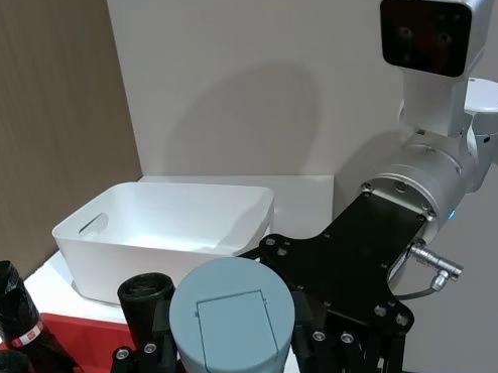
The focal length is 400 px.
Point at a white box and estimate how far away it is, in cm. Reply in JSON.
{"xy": [138, 228], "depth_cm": 73.3}
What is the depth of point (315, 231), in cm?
73.0
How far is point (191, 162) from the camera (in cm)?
100.6
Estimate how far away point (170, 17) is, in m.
0.88
